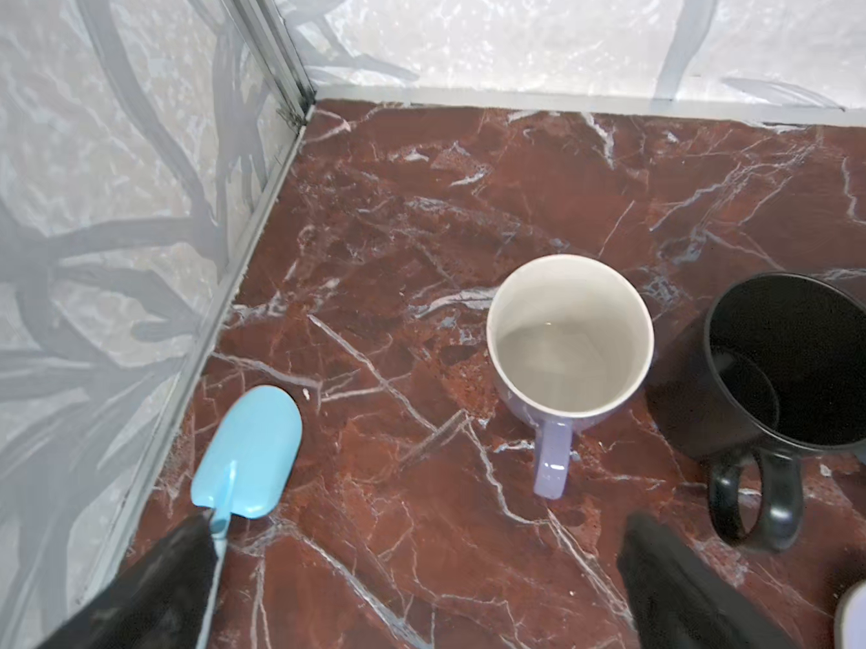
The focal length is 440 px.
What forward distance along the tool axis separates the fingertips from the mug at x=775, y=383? 158mm from the fingertips.
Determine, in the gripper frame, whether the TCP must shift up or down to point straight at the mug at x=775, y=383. Go down.
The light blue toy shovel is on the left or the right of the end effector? Left!
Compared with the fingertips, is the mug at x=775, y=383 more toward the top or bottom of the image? The mug at x=775, y=383 is nearer the top of the image than the fingertips.
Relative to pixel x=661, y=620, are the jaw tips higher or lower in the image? The jaw tips are higher in the image.
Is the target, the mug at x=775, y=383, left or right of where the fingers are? Right, that's it.
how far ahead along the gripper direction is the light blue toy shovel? 169mm forward.
